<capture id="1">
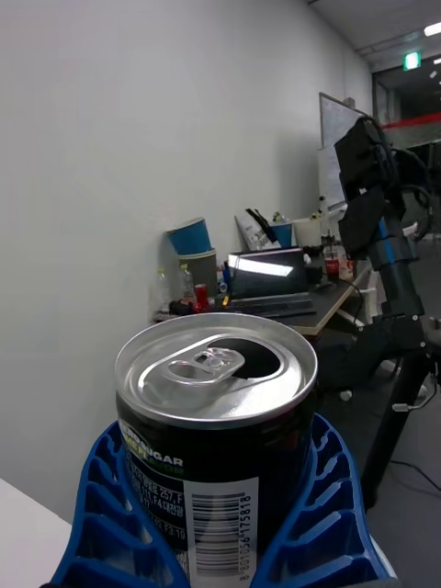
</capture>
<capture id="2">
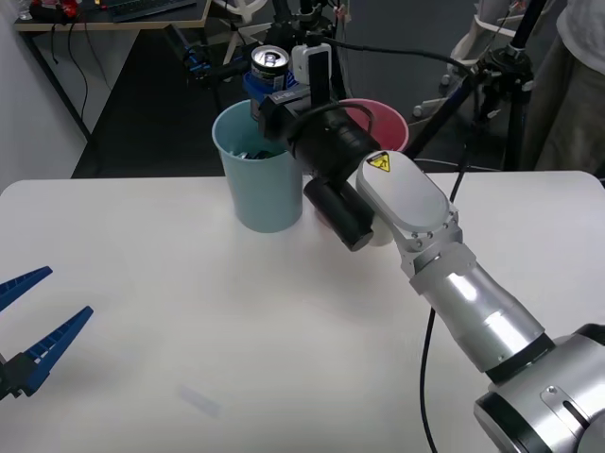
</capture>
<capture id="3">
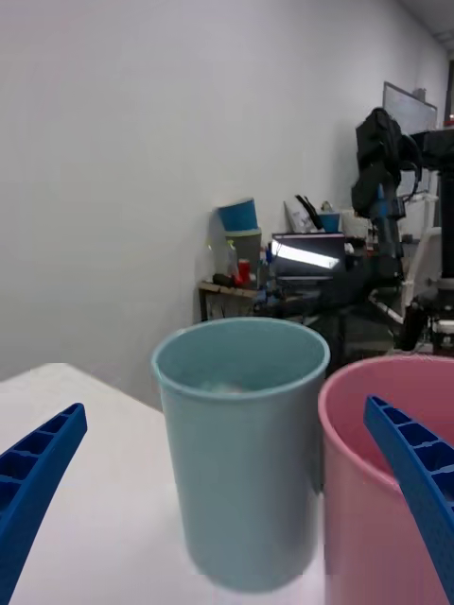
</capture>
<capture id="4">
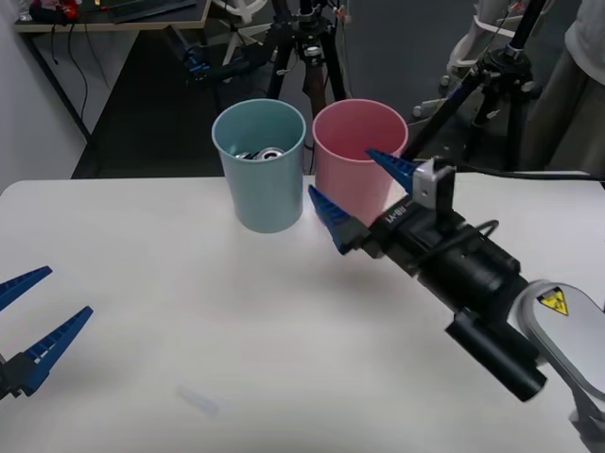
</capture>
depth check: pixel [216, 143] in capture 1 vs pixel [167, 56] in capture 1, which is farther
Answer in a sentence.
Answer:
Of pixel [216, 143] in capture 1 and pixel [167, 56] in capture 1, the one farther from the camera is pixel [216, 143] in capture 1.
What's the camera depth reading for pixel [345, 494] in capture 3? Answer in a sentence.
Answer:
Pixel [345, 494] in capture 3 has a depth from the camera of 0.22 m.
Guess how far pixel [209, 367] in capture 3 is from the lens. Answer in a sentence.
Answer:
Seen from the camera, pixel [209, 367] in capture 3 lies at a depth of 0.42 m.
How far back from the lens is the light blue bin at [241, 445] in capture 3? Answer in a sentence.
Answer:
The light blue bin at [241, 445] in capture 3 has a depth from the camera of 0.29 m.
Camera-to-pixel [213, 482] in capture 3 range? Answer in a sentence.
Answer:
Pixel [213, 482] in capture 3 lies at roughly 0.31 m from the camera.
